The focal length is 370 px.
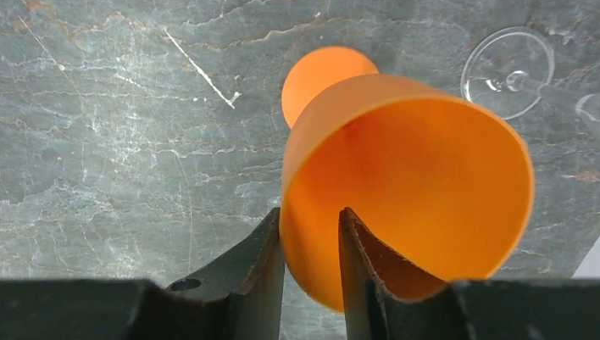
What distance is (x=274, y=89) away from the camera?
0.864ft

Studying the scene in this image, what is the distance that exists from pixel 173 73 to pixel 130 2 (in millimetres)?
49

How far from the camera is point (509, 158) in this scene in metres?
0.117

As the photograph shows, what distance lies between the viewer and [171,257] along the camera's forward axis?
1.054 feet

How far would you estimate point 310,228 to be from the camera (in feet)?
0.491

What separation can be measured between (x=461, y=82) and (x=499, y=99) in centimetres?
3.4

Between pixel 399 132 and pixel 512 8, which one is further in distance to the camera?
pixel 512 8

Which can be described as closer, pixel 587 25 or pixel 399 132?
pixel 399 132

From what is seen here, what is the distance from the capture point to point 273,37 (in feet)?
0.815

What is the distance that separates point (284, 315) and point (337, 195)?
21.8cm

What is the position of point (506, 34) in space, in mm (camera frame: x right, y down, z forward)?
(145, -95, 250)

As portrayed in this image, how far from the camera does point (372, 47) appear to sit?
0.252m

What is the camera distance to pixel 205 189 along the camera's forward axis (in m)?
0.295

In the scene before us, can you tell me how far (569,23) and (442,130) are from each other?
0.186m

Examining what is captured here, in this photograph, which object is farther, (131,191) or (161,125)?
(131,191)

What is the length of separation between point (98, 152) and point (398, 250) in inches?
9.28

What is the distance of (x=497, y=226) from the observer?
0.123 metres

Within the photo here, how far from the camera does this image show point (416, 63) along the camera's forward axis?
257 mm

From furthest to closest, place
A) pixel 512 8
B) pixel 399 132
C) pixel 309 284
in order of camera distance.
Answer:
pixel 512 8 > pixel 399 132 > pixel 309 284

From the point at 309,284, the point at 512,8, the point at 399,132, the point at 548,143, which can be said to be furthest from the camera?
the point at 548,143

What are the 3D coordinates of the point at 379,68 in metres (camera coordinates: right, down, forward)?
(0.056, -0.072, 0.258)

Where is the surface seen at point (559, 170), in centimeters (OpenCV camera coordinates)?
(21.8, 0.0, 29.5)

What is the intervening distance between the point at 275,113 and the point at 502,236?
185mm
